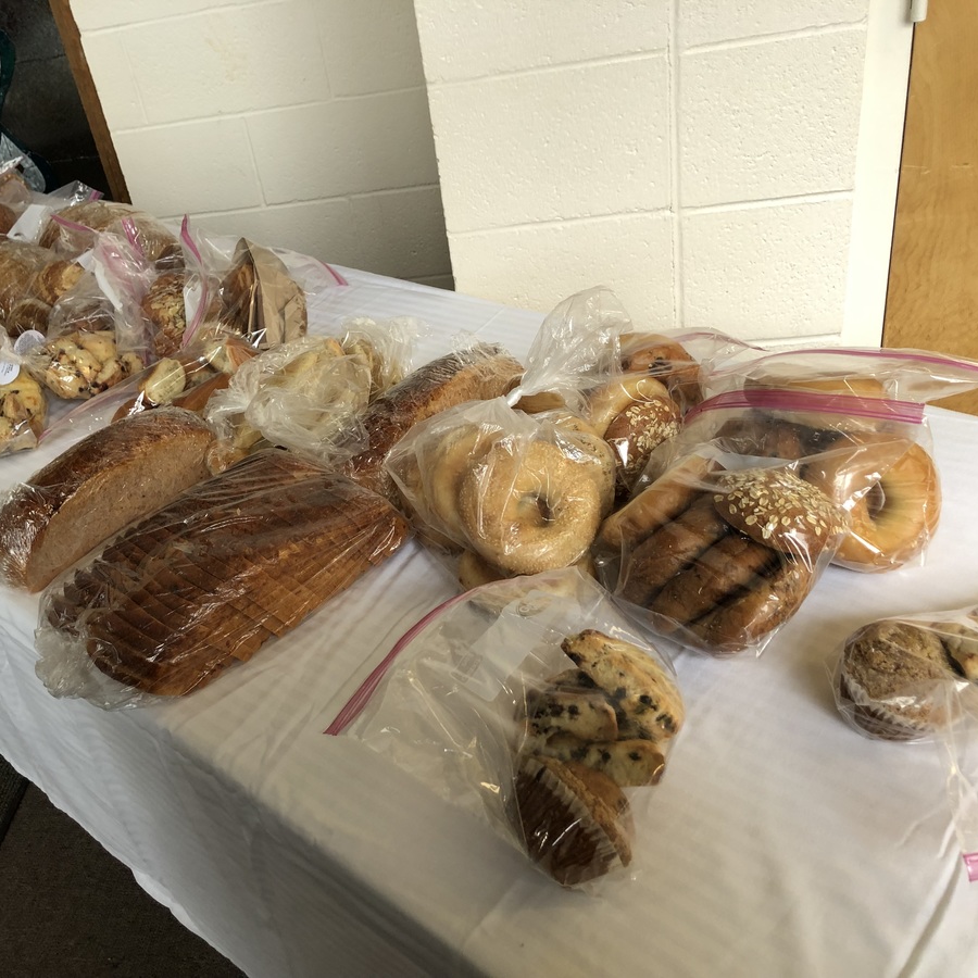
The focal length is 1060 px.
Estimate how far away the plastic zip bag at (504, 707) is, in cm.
82.4
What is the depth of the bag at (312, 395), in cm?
126.9
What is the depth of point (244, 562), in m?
0.974
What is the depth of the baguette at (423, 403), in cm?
115.9
